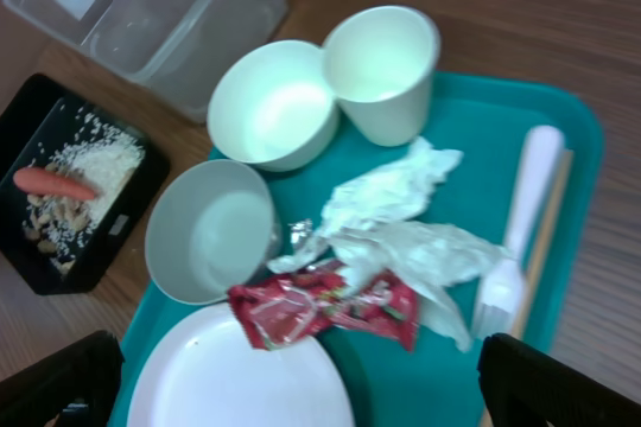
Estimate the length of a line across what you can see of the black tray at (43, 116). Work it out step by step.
Real size ≈ 19.7 cm
Edges: (8, 258), (105, 113)
Apparent size = sqrt((105 - 8)^2 + (258 - 113)^2) = 174 px
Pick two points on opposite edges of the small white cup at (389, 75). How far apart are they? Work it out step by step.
Real size ≈ 7.1 cm
Edges: (325, 75), (431, 75)
Apparent size = 431 - 325 = 106 px
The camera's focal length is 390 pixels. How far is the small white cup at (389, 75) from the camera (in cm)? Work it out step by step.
Depth = focal length * real size / apparent size = 390 * 7.1 / 106 = 26.1 cm
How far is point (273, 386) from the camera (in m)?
0.293
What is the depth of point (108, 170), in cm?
42.5
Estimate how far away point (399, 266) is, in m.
0.223
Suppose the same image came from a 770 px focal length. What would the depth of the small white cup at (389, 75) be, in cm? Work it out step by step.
Depth = focal length * real size / apparent size = 770 * 7.1 / 106 = 51.6 cm
